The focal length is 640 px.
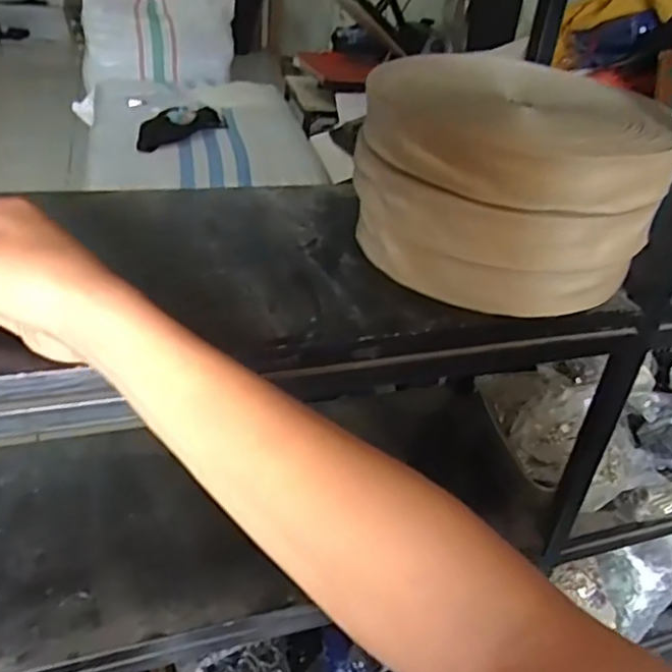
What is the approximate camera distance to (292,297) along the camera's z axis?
0.43 m

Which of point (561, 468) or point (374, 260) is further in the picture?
point (561, 468)

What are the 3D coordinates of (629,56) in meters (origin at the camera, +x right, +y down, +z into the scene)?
(0.659, -0.627, 1.376)

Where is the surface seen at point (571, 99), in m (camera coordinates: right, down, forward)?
(0.180, -0.181, 0.474)

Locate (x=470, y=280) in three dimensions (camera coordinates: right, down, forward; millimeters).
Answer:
(90, -37, 423)

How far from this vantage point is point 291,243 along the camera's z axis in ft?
1.64

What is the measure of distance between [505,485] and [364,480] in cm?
42.0

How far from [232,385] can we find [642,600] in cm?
72.0

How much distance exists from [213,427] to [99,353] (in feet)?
0.23

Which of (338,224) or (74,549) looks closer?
(338,224)

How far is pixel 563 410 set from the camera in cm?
66.9

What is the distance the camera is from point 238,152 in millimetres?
2466

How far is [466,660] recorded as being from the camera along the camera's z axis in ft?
0.84

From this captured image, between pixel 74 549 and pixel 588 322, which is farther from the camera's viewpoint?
pixel 74 549

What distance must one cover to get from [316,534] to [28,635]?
35.7 centimetres

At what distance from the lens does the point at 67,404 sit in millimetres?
367

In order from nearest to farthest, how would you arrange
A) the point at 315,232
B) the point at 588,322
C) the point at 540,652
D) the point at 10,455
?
1. the point at 540,652
2. the point at 588,322
3. the point at 315,232
4. the point at 10,455

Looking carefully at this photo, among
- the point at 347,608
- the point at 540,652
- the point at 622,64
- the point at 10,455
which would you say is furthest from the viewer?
the point at 622,64

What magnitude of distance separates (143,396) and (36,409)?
0.298 ft

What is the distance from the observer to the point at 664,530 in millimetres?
682

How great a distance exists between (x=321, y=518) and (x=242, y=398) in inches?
2.50

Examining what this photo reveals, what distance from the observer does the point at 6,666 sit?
50.2cm

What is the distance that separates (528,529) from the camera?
63.0cm
